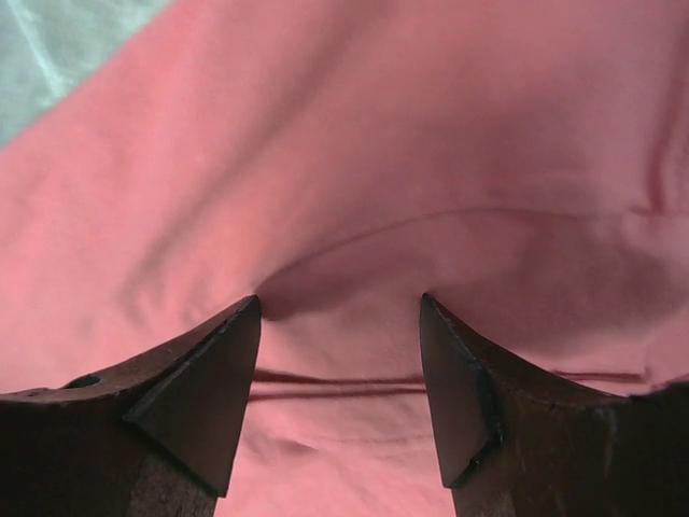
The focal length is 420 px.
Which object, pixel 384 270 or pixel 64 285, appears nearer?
pixel 384 270

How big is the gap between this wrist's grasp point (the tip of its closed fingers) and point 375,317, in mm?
13

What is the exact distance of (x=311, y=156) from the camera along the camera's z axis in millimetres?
128

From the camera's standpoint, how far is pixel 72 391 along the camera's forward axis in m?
0.069

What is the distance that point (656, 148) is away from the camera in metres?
0.109

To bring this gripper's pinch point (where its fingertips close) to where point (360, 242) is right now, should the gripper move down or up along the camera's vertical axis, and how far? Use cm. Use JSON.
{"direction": "up", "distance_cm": 2.3}

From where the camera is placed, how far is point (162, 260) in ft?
0.535

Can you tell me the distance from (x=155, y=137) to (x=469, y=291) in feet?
0.376

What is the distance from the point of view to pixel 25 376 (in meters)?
0.217

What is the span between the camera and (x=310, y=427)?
0.590 feet

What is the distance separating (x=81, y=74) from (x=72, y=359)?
135 mm

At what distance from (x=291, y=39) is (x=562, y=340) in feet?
0.409

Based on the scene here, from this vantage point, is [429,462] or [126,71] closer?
[126,71]

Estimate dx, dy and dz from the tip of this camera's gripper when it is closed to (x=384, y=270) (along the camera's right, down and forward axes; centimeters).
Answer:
(1.6, -1.4, -0.9)

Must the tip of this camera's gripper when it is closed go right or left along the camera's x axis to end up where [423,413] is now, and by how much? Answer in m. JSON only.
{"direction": "right", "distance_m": 0.033}

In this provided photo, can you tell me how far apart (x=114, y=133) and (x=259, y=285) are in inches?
2.81

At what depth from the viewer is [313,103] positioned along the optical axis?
12.1cm

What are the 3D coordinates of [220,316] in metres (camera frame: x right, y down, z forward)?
(-0.039, 0.018, 0.125)

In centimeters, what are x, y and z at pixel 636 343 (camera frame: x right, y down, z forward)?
(9.5, 2.9, 14.0)

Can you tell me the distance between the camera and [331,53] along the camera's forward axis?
0.112 meters

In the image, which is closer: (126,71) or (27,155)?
(126,71)

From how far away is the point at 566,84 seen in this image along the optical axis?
106 millimetres

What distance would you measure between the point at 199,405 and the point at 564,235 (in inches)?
4.26

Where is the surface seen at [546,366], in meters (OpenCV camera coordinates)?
(0.068, 0.039, 0.148)

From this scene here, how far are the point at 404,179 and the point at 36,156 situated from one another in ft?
0.436

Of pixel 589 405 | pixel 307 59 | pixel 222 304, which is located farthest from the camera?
pixel 222 304

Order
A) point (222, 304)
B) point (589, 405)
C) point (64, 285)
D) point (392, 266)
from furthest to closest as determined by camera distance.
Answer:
point (64, 285) > point (222, 304) > point (392, 266) > point (589, 405)
